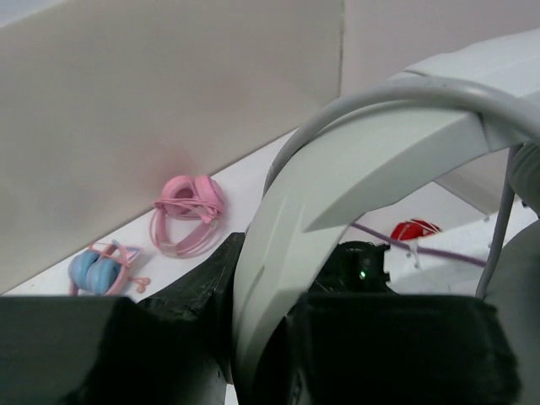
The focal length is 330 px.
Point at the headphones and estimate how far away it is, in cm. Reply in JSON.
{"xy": [190, 197], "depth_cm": 82.3}
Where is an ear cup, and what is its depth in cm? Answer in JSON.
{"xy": [104, 272], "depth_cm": 70.5}
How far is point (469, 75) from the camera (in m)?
0.06
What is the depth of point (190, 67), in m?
0.71
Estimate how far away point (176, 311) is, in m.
0.07
